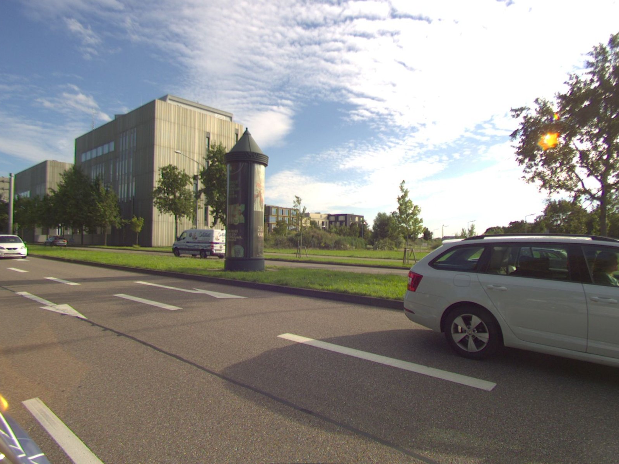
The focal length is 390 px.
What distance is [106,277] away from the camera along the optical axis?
46.6 feet

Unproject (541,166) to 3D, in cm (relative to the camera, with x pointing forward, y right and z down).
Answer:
(1972, 1184, -328)

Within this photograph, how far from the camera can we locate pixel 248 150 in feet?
47.1

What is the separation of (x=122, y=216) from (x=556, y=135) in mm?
68539

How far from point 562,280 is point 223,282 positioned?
931 cm

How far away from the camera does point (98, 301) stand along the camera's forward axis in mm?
8688

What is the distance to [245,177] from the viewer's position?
1421cm

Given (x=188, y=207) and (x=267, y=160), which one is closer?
(x=267, y=160)

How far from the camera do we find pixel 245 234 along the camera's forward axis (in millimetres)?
14135

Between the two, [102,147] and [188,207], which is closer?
[188,207]

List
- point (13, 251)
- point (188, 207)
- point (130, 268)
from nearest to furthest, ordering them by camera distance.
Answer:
point (130, 268), point (13, 251), point (188, 207)

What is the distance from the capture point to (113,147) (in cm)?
7328

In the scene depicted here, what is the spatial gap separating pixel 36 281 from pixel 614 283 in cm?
1516

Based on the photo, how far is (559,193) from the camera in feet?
70.9

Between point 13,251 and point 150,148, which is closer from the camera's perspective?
point 13,251

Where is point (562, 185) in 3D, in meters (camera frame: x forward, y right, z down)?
(20.46, 13.43, -2.42)

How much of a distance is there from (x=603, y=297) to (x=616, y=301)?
0.37 feet

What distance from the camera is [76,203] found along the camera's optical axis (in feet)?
203

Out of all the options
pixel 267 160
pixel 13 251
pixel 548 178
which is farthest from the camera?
pixel 13 251

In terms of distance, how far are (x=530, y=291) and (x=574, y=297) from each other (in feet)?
1.29

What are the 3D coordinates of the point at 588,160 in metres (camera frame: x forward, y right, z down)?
(18.86, 13.66, -3.40)

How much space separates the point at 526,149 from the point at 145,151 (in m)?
60.4

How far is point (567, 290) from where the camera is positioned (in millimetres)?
3958
